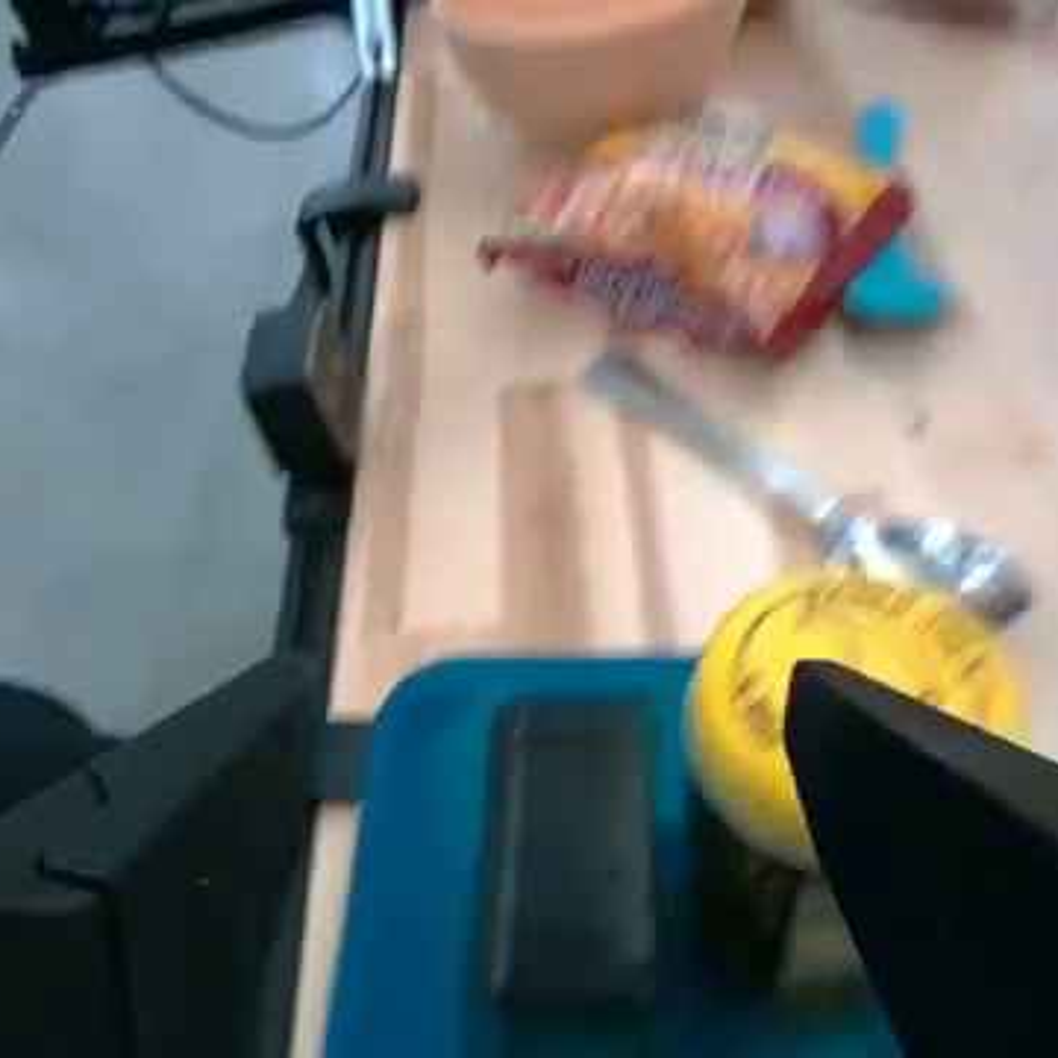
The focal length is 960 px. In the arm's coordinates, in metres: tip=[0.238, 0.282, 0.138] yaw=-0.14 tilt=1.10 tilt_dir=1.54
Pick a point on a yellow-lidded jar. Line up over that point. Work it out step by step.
Yellow-lidded jar: at (844, 621)
Spot straight below the gripper: (613, 893)
Error right in the image ≈ 0.043 m
Error up in the image ≈ 0.033 m
Image right, in the arm's axes = (cos(yaw), sin(yaw)) = (cos(-0.14), sin(-0.14)) = (0.990, -0.140)
Image up, in the arm's axes = (-sin(yaw), cos(yaw)) = (0.140, 0.990)
Move = error right × image right + error up × image up = 0.043 × (0.990, -0.140) + 0.033 × (0.140, 0.990) = (0.047, 0.027) m
Goal = tip + move = (0.238, 0.282) + (0.047, 0.027) = (0.285, 0.309) m
Length of the move = √(0.047² + 0.027²) = 0.054 m
Lined up before moving (within 0.02 m)? 0.054 ≥ 0.02, so no
